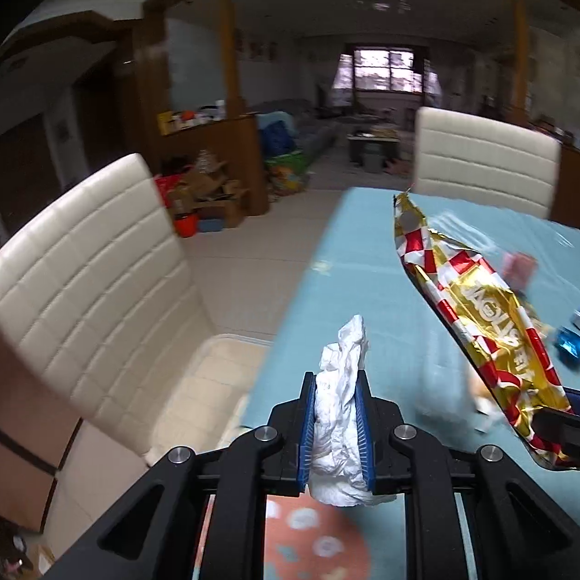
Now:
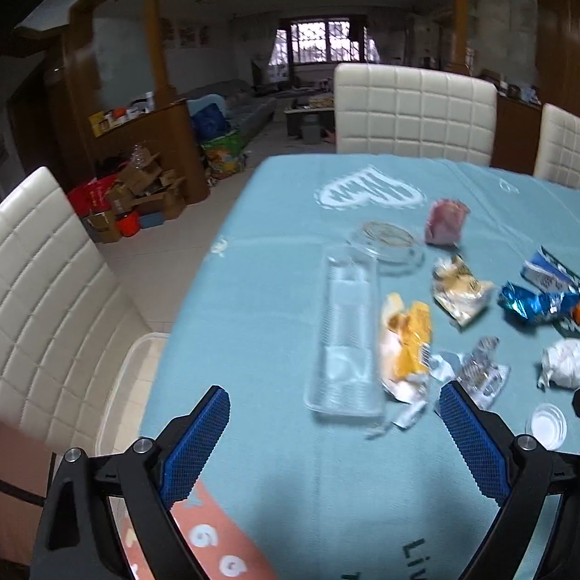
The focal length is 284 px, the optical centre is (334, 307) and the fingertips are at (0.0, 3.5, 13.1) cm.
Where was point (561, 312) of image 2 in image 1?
out of view
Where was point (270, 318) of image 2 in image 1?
[375, 335]
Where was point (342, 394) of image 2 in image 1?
[439, 403]
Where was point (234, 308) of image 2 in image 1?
[336, 322]
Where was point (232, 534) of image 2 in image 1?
[333, 516]
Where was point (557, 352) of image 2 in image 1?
out of view
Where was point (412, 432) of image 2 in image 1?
[490, 437]
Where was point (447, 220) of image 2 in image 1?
[520, 271]
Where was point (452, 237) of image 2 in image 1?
[521, 285]
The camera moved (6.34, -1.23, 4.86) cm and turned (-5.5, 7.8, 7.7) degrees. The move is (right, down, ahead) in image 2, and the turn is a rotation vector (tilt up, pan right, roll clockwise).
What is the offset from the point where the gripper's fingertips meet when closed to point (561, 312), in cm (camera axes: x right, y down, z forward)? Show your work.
In image 1: out of view, so can't triangulate
Estimated depth ≈ 22.3 cm
Right of the camera ≈ 23.4 cm
Down from the camera ≈ 0.4 cm
From the fingertips = (right, down, depth) − fingertips = (23.4, 0.4, 22.3) − (0.0, 3.5, 13.1) = (23.4, -3.1, 9.2) cm
Between the fingers? no
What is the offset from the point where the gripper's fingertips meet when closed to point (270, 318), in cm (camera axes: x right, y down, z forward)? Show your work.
In image 1: (375, 335)
Lens distortion: small
Without the rotation = (375, 335) rotated by (5.5, -7.8, -7.7) degrees = (338, 304)
Shift in x = 338 − 270 = 68 px
Pixels from centre = 338 − 334 = 4 px
Depth = (focal length × move right − pixels from centre × move ahead) ÷ shift = (284 × 6.34 − 4 × 4.86) ÷ 68 = (1800.56 − 19.44) ÷ 68 = 1781.12 ÷ 68 = 26.2 cm
Right of the camera = (x − centre x) × depth ÷ focal length = (270 − 334) × 26.2 ÷ 284 = -5.9 cm
Down from the camera = (y − centre y) × depth ÷ focal length = (318 − 307) × 26.2 ÷ 284 = 1.0 cm
From the fingertips = (right, down, depth) − fingertips = (-5.9, 1.0, 26.2) − (0.0, 3.5, 13.1) = (-5.9, -2.5, 13.1) cm
Between the fingers? no
